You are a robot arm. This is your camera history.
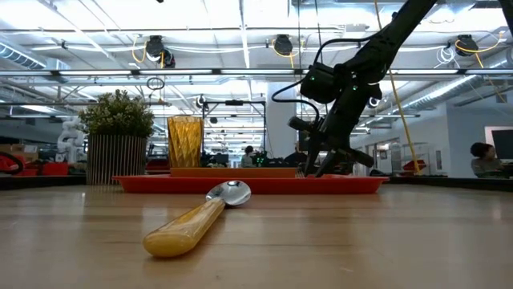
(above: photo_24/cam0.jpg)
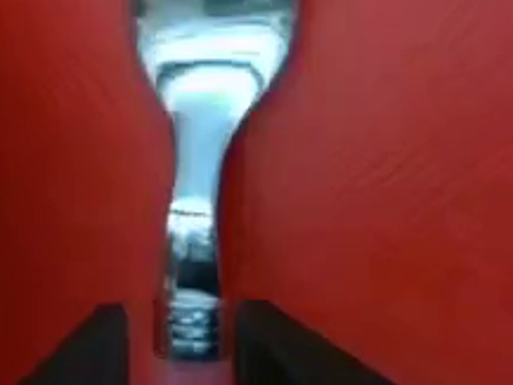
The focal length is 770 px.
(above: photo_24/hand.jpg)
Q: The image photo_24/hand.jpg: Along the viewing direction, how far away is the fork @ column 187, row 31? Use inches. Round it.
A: about 4 inches
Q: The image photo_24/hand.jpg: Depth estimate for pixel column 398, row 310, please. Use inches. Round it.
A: about 4 inches
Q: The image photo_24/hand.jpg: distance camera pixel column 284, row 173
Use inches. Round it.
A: about 5 inches
